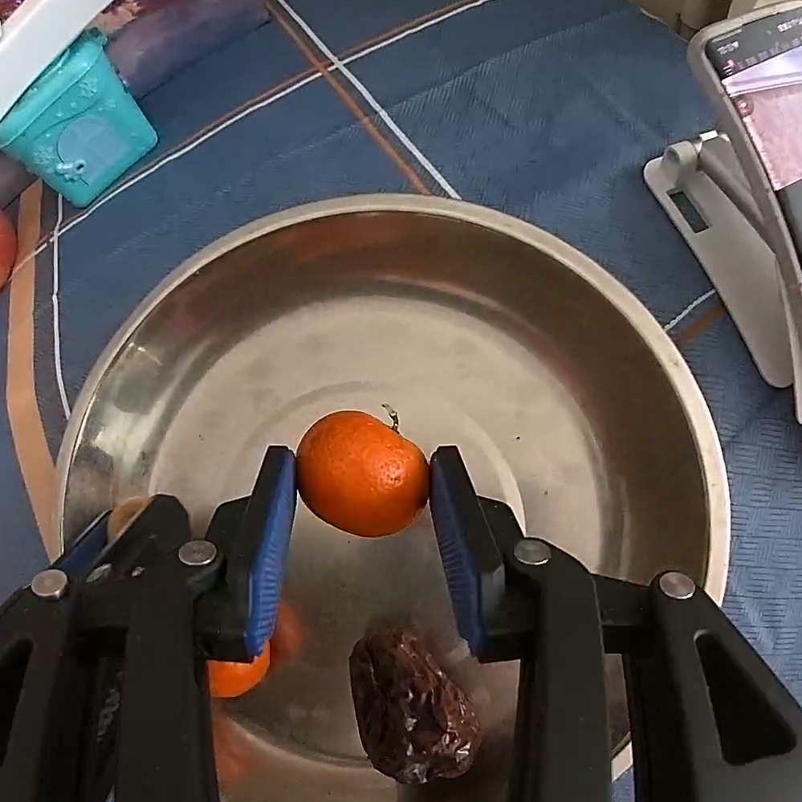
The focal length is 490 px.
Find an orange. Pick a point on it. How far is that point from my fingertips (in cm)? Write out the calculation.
Where the fingertips would meet: at (362, 469), depth ≈ 12.9 cm
Orange: at (361, 483), depth ≈ 11.4 cm
Forward = object depth − fingertip depth = 11.4 − 12.9 = -1.5 cm
Right of the fingertips ≈ 0.0 cm
Down from the fingertips ≈ -0.1 cm
Total distance = √(forward² + right² + down²) = √((-1.5)² + 0.0² + (-0.1)²) = 1.5 cm
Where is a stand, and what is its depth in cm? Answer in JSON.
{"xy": [730, 271], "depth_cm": 15.3}
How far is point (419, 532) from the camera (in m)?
0.16
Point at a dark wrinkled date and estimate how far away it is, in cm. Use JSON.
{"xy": [413, 705], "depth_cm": 11.3}
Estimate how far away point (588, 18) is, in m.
0.23
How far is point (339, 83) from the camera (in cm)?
24.6
